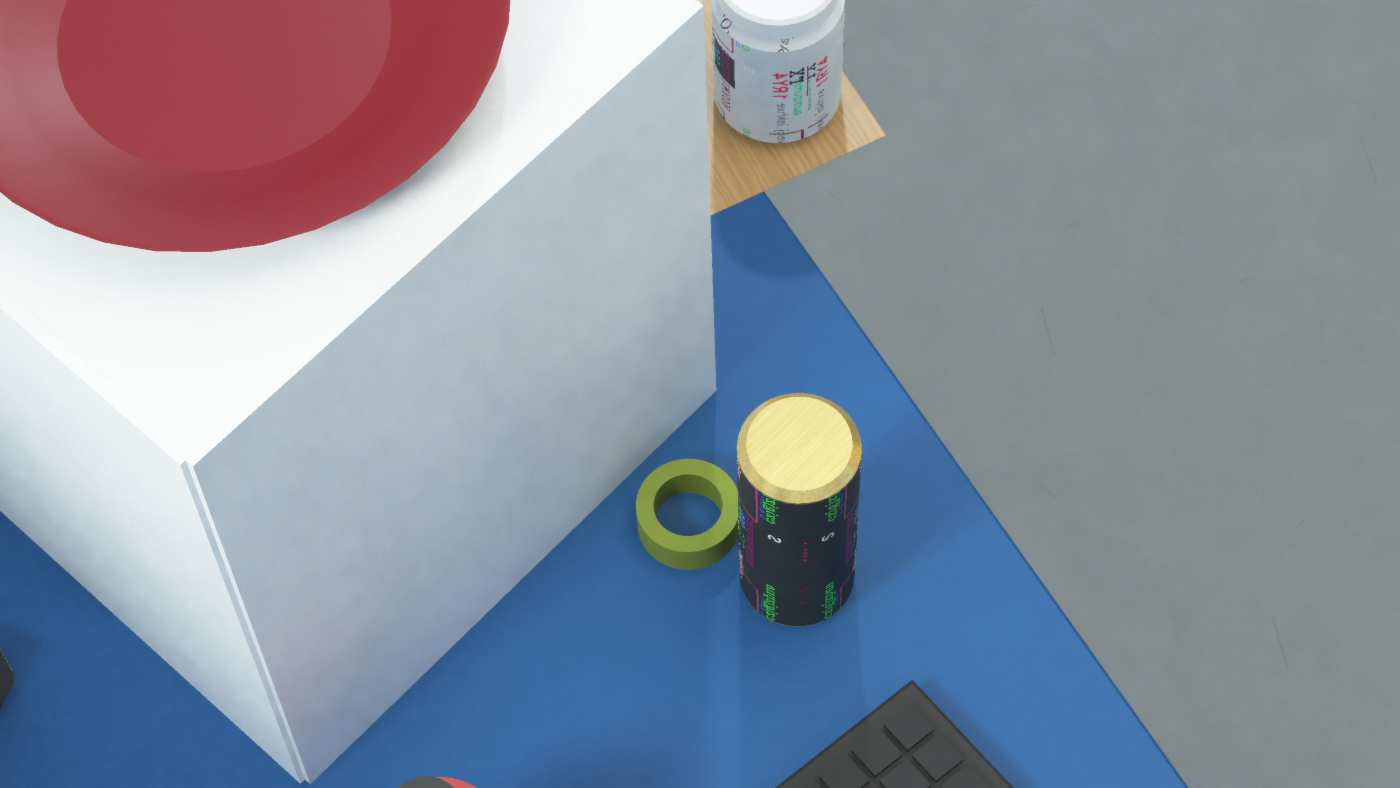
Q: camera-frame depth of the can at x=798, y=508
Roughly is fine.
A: 126 centimeters.
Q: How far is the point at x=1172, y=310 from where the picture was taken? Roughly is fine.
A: 232 centimeters.
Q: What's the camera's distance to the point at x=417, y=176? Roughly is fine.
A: 112 centimeters.
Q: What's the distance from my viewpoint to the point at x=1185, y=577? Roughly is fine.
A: 221 centimeters.
